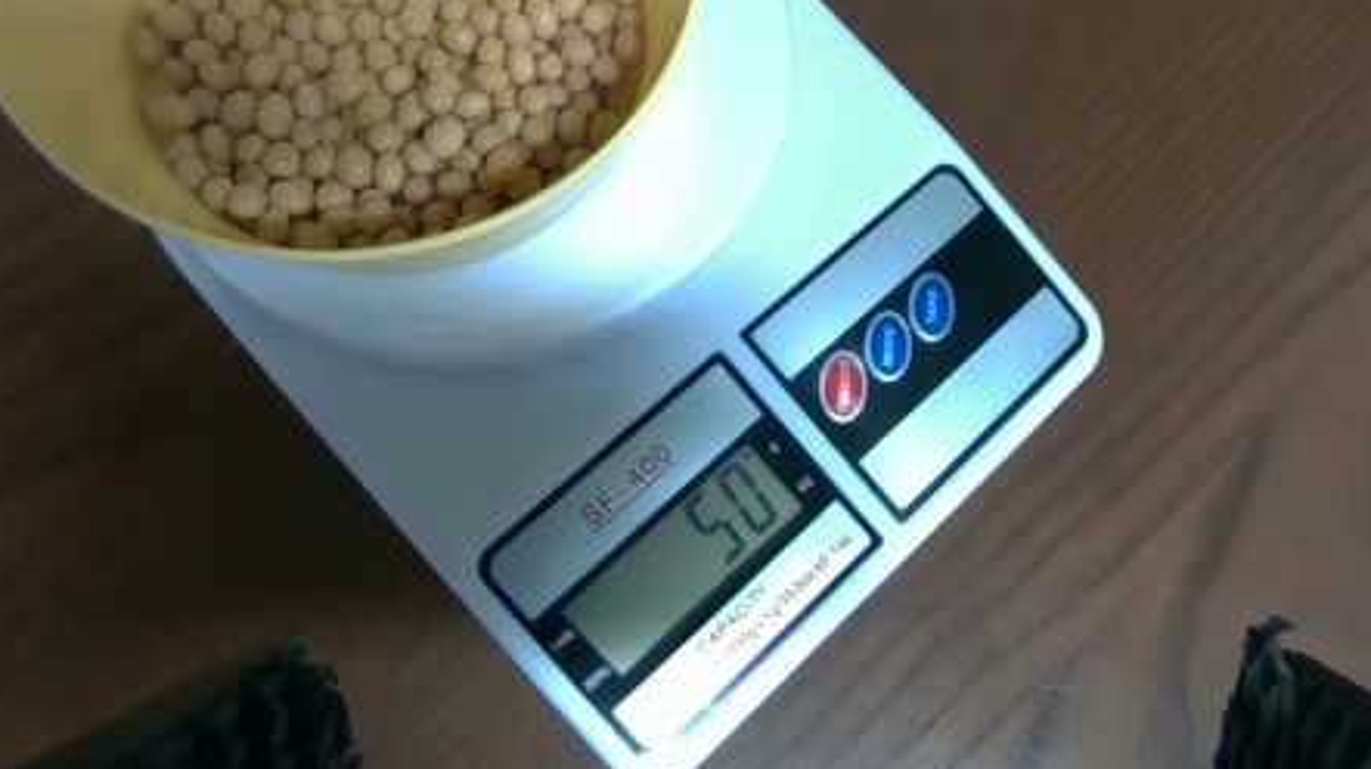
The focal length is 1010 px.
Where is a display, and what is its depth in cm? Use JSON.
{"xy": [733, 516], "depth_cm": 21.7}
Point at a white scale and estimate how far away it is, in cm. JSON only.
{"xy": [671, 413], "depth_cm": 21.7}
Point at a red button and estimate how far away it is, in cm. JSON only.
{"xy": [842, 376], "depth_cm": 22.8}
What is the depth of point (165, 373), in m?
0.222
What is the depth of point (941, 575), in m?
0.239
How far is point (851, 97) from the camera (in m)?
0.243
